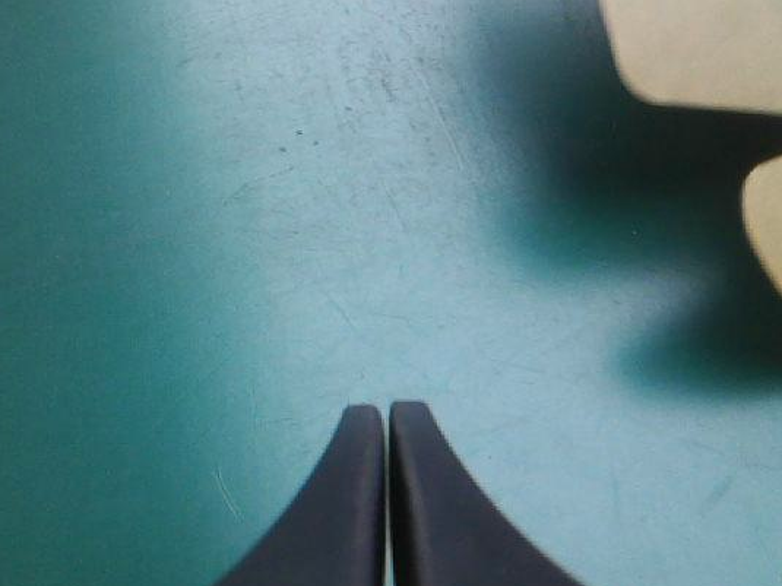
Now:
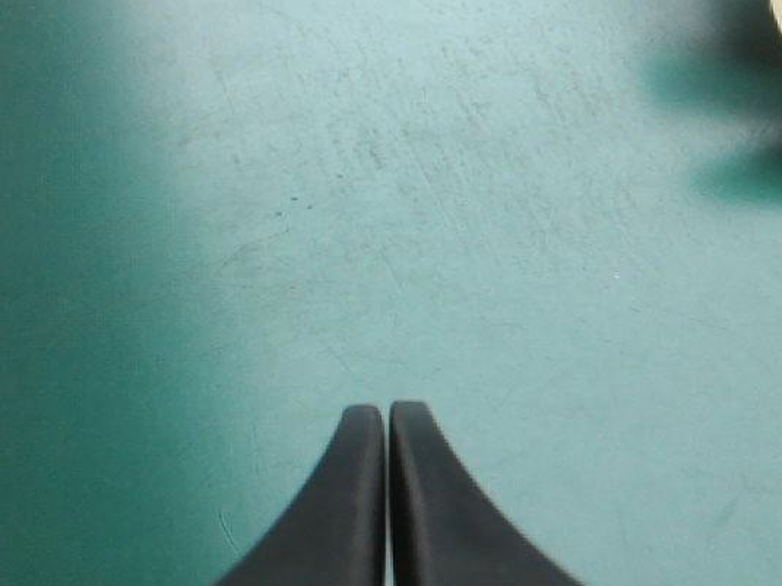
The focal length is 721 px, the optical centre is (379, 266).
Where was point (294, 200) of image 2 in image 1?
[299, 135]
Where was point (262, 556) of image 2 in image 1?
on the gripper
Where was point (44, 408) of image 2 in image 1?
[40, 352]
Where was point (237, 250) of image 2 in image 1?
[238, 189]
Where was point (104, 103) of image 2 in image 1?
[97, 13]
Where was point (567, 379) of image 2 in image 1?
[574, 342]
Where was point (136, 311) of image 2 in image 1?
[133, 253]
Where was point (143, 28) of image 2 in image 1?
out of view
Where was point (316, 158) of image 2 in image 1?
[324, 87]
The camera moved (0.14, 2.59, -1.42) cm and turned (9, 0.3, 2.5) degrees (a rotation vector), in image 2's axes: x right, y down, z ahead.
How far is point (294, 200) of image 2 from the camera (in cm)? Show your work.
Same point in image 1: (299, 135)
Lens distortion: small
Without the rotation = (299, 135) rotated by (-9, -0.3, -2.5) degrees = (293, 253)
Disparity in y = 253 - 200 = 53 px
Pixels from centre = 253 - 266 = -13 px
Depth = (focal length * move down - pixels from centre * move ahead) / disparity = (721 * 2.59 - (-13) * (-1.42)) / 53 = (1867.39 - 18.46) / 53 = 1848.93 / 53 = 34.9 cm
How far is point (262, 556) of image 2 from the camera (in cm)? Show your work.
Same point in image 1: it moves with the camera, so can't triangulate
Depth by eye ~ 7.4 cm
